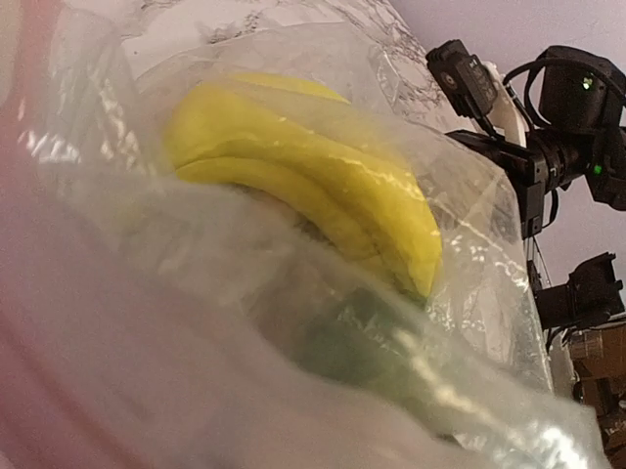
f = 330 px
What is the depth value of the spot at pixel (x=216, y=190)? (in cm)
12.5 cm
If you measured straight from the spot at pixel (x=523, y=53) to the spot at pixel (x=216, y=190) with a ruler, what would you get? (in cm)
55.8 cm
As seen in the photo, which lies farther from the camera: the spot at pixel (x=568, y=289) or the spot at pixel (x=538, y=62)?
The spot at pixel (x=568, y=289)
